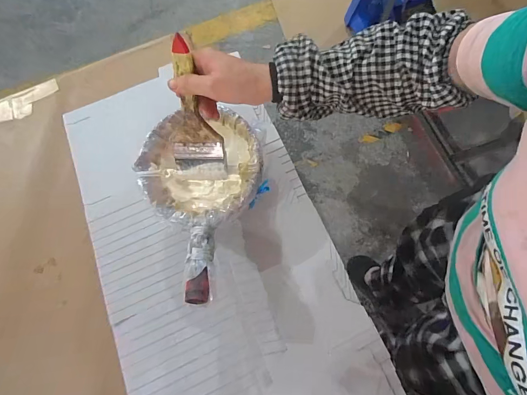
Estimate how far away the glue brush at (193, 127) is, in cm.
41.0
